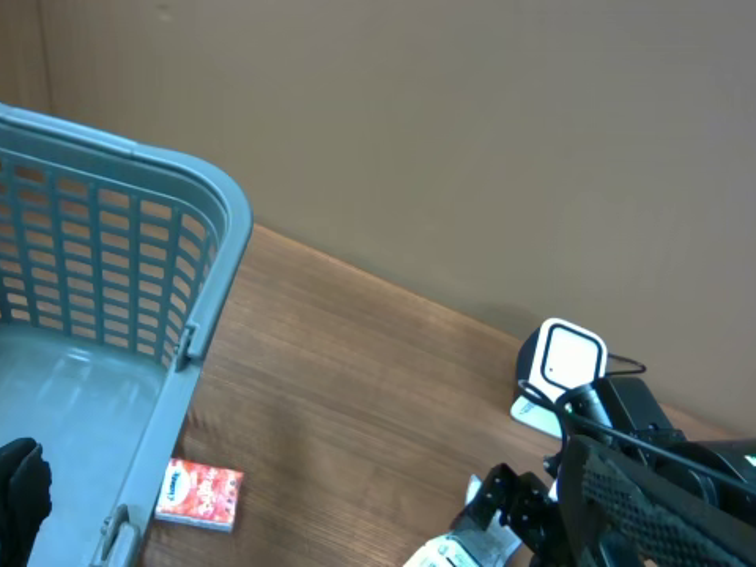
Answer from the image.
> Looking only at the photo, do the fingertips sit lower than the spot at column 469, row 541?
No.
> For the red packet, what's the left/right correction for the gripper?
That's 9.9 centimeters left.
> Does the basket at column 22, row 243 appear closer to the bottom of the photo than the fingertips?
No.
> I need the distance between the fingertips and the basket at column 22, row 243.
44.1 centimeters, roughly.
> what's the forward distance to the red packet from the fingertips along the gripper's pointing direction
26.2 centimeters forward.
